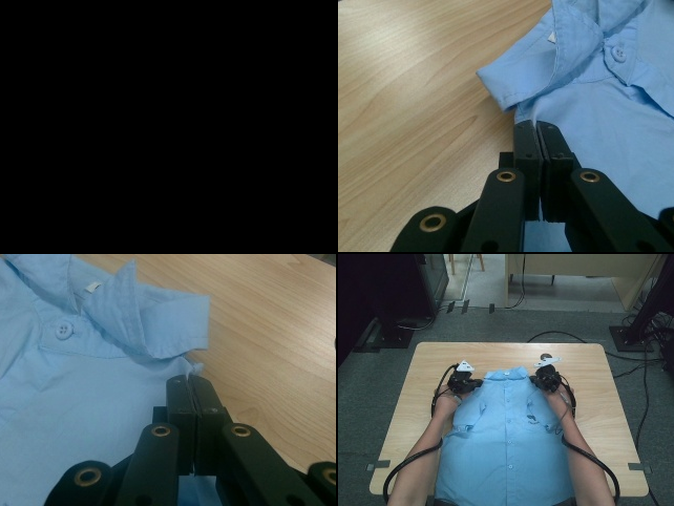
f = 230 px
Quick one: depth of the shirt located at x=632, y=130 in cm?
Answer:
13.4 centimetres
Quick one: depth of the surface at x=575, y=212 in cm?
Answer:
6.9 centimetres
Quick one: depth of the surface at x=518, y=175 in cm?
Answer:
7.1 centimetres
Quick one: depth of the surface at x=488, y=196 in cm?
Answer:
6.2 centimetres
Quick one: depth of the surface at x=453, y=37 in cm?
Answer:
19.5 centimetres
